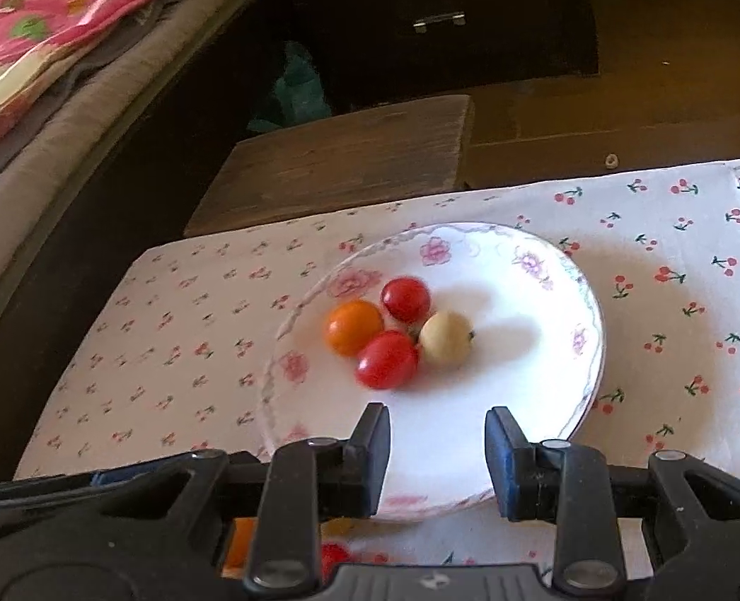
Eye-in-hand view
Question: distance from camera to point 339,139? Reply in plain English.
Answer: From the lens, point 339,139 is about 50.9 cm away.

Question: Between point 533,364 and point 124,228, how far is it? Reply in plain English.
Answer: Point 124,228 and point 533,364 are 48.9 cm apart.

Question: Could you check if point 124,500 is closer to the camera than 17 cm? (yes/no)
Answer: yes

